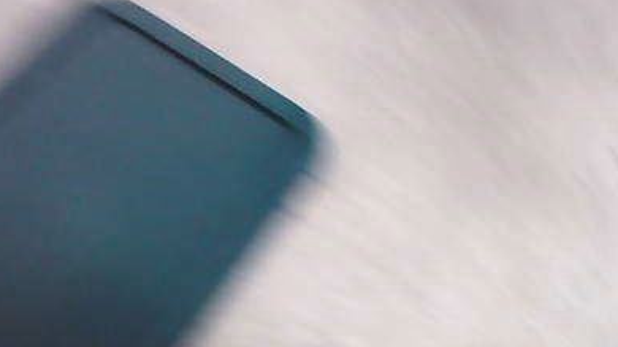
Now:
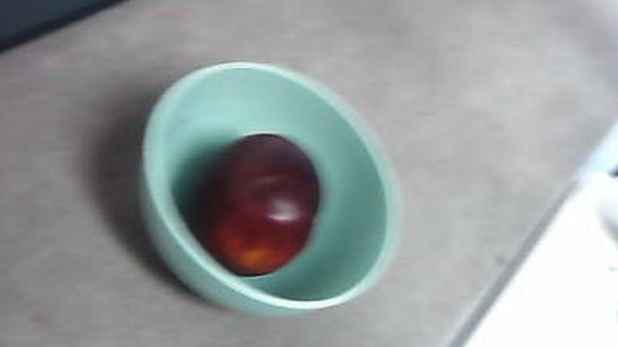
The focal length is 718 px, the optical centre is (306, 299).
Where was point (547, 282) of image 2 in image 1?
out of view
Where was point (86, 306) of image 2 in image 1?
out of view
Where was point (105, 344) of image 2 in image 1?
out of view
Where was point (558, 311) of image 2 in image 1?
out of view
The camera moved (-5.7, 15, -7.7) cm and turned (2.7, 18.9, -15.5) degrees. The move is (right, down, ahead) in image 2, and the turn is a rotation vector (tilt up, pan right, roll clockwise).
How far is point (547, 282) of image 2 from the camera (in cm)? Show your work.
Match in image 1: out of view, so can't triangulate
Estimated depth ≈ 46.6 cm
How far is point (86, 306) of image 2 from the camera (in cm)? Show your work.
Match in image 1: out of view, so can't triangulate
Estimated depth ≈ 31.1 cm
